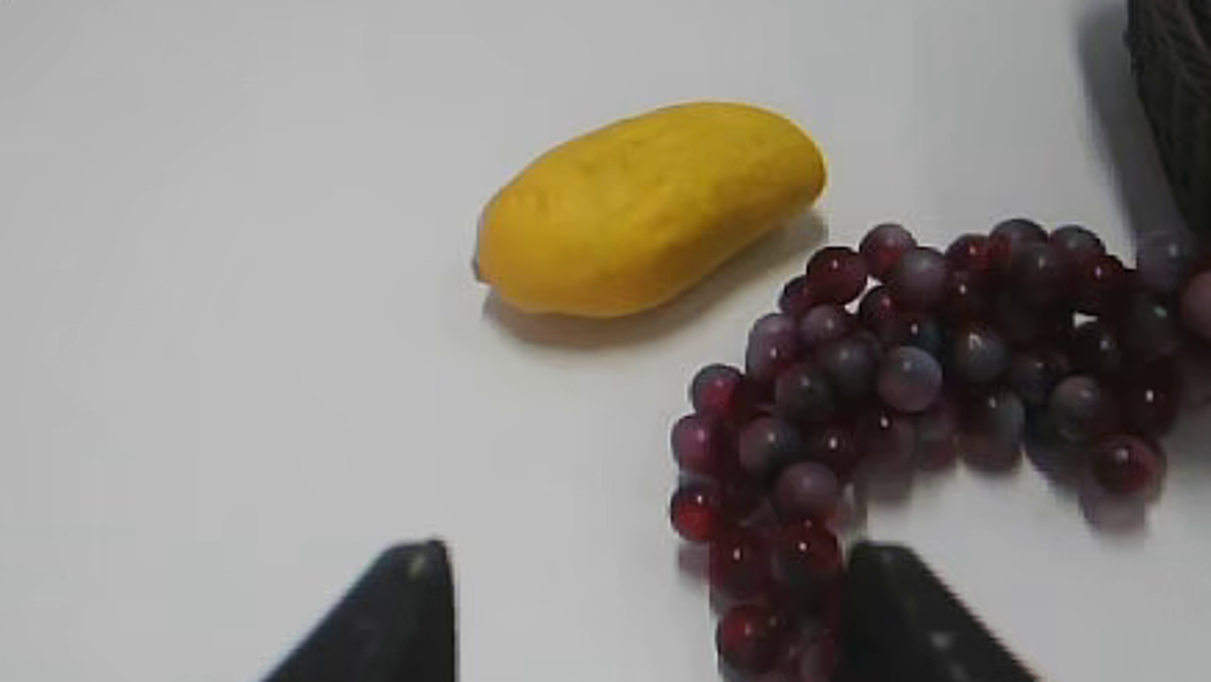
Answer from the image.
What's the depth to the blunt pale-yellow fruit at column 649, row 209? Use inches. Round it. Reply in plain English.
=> The blunt pale-yellow fruit at column 649, row 209 sits 16 in from the camera.
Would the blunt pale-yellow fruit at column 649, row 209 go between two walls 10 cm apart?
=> yes
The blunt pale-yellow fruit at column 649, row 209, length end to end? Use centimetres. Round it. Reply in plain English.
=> The true length of the blunt pale-yellow fruit at column 649, row 209, not its pixel size, is 12 cm.
